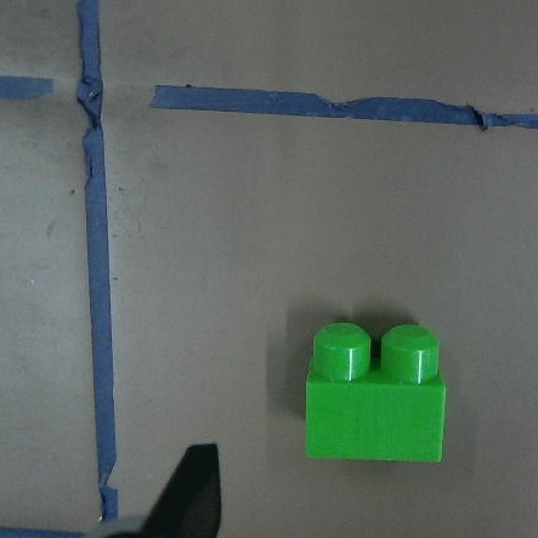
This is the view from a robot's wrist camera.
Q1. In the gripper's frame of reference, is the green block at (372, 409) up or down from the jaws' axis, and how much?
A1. 2.3 centimeters down

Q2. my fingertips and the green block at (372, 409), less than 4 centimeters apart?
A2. nope

